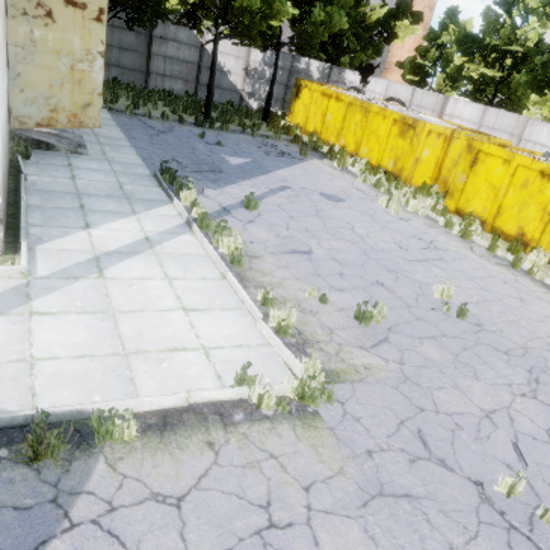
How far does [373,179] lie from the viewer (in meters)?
20.2

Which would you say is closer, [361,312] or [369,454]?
[369,454]

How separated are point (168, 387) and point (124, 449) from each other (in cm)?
104

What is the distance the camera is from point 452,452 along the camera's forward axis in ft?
17.8

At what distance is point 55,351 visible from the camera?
226 inches

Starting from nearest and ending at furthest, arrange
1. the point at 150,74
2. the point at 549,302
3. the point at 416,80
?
the point at 549,302 < the point at 150,74 < the point at 416,80

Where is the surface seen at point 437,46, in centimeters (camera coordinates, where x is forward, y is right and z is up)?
(3321, 1107, 1538)

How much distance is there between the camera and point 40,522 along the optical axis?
3779 millimetres

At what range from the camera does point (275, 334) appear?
23.4 ft

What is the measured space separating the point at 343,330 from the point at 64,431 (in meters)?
4.40

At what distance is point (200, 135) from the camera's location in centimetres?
1939

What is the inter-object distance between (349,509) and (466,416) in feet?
8.48

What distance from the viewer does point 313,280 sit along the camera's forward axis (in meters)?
9.25

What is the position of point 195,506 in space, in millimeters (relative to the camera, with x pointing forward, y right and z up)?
(4168, -690, -2047)

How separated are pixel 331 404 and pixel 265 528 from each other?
6.58 feet

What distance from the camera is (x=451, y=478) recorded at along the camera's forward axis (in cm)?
512

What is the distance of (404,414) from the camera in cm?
599

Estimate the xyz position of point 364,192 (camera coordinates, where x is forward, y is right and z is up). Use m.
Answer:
(17.11, 3.21, 2.85)

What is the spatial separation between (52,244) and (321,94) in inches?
804

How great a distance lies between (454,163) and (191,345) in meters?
17.1

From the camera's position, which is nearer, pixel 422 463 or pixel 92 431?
pixel 92 431

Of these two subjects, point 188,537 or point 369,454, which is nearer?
point 188,537

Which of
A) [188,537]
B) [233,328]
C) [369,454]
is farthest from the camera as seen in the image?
[233,328]
